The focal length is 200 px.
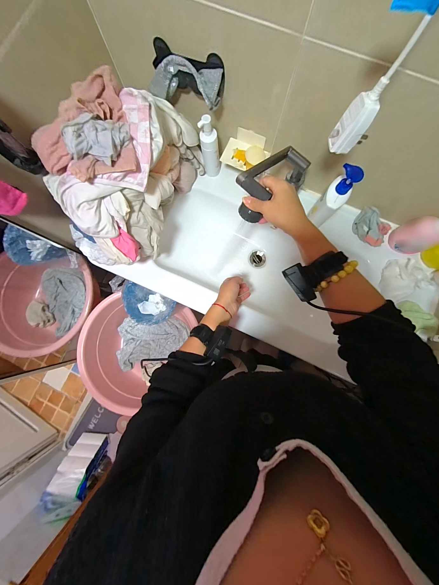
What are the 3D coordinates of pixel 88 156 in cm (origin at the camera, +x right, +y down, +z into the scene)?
(-24.7, -25.6, 38.0)

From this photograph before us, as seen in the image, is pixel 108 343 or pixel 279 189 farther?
pixel 108 343

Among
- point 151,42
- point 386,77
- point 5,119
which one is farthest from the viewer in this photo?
point 151,42

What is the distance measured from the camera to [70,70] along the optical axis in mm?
443

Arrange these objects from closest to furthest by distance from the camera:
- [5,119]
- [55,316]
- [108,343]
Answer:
[5,119]
[108,343]
[55,316]

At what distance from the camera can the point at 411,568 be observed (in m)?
0.122

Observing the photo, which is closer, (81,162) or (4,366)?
(81,162)

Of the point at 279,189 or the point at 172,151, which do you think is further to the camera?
the point at 172,151

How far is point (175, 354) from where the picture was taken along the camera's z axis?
1.350 ft

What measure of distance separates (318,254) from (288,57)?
360mm

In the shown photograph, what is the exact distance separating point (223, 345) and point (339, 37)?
1.783 ft

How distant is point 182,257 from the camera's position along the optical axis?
70.4 cm

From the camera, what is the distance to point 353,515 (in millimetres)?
149

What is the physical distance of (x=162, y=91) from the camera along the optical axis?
18.64 inches

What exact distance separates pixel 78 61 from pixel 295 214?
58.8cm

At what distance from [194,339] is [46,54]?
2.136 feet

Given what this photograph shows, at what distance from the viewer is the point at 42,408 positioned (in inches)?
50.88

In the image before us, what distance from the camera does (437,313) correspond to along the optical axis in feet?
1.813

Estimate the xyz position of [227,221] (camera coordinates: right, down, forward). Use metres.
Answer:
(0.027, -0.246, 0.697)

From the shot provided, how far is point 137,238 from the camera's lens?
1.719 feet

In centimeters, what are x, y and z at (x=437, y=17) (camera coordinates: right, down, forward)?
(29.3, -37.0, 27.2)

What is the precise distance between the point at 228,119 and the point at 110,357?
94.7 centimetres

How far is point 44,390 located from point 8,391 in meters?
0.177
